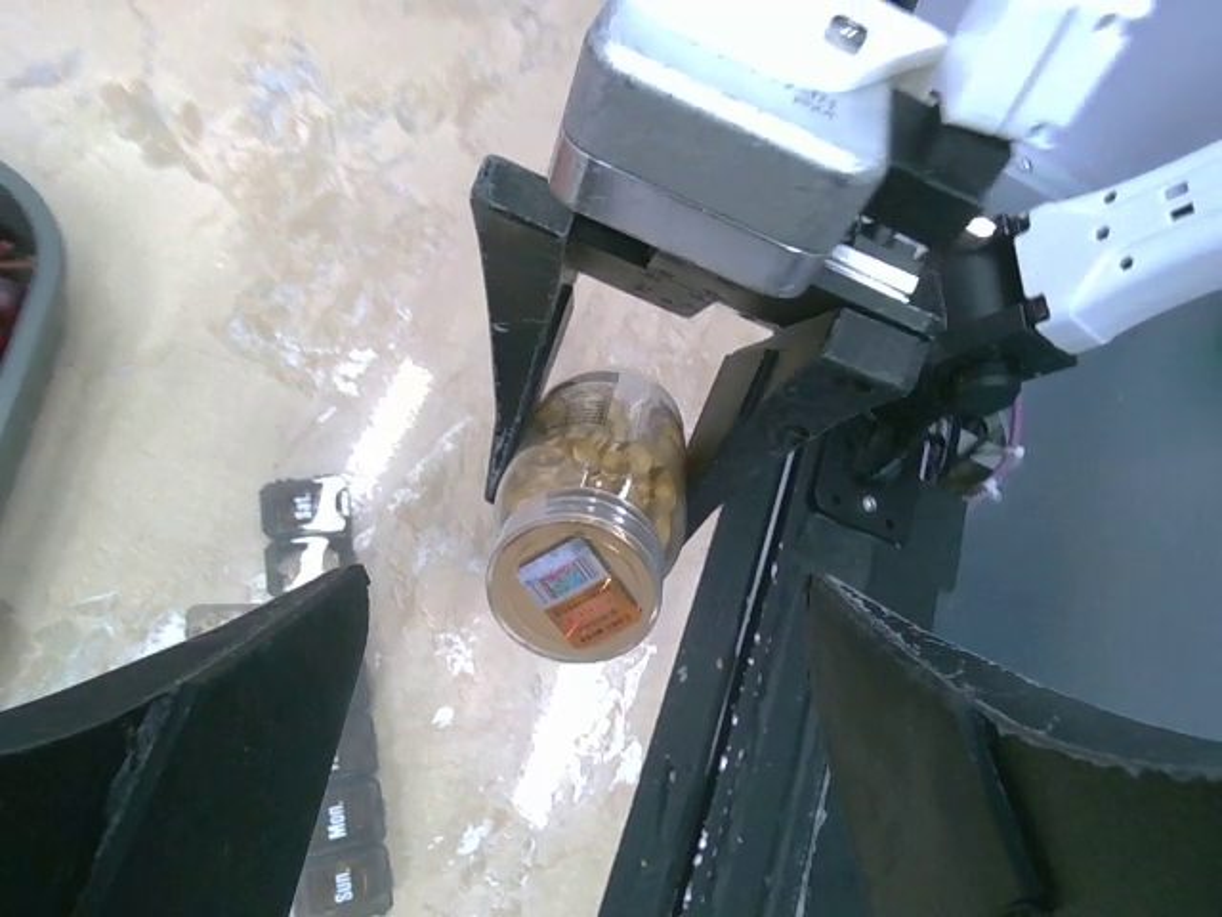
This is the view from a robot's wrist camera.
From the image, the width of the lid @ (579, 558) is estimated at 1.5 inches.
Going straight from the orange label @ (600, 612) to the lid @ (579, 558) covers 0.6 inches.
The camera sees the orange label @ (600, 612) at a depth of 6.6 inches.
